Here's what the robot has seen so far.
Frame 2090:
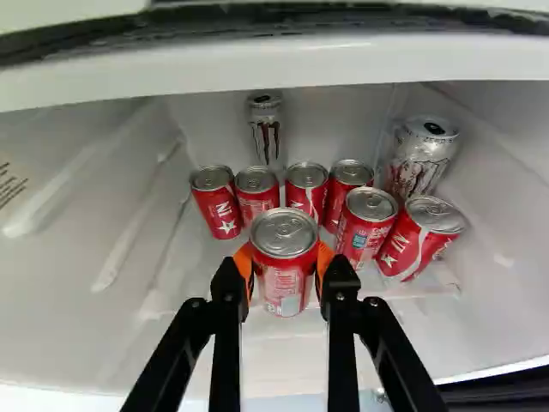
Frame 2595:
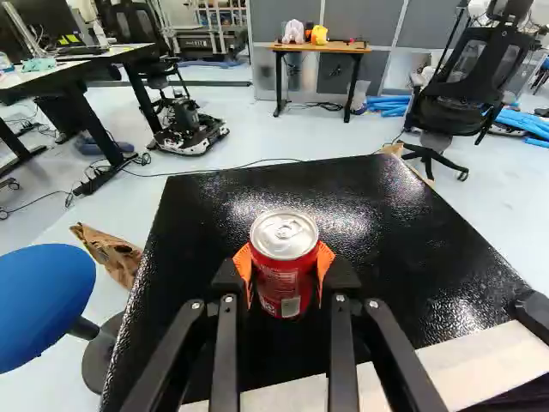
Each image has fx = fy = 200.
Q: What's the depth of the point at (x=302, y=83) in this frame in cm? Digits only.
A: 263.7
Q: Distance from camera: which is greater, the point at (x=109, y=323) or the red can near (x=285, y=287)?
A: point at (x=109, y=323)
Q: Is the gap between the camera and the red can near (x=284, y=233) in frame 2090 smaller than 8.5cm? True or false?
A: False
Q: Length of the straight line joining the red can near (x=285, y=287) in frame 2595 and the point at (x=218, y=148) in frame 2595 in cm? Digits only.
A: 209.0
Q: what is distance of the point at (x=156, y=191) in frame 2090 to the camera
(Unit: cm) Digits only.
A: 28.7
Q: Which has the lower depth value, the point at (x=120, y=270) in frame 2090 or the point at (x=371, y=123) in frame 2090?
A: point at (x=120, y=270) in frame 2090
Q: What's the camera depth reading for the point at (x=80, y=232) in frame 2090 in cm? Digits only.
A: 17.3
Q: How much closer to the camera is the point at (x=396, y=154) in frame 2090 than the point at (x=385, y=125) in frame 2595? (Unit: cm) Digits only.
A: 217.8
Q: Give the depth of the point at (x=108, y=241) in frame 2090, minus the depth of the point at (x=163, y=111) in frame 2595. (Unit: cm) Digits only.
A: -223.7
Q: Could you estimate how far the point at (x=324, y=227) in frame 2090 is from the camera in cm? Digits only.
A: 30.6
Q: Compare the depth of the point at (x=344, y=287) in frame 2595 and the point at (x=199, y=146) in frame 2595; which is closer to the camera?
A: point at (x=344, y=287) in frame 2595
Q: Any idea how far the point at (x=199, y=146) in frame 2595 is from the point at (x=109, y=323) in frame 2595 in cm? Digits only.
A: 150.2
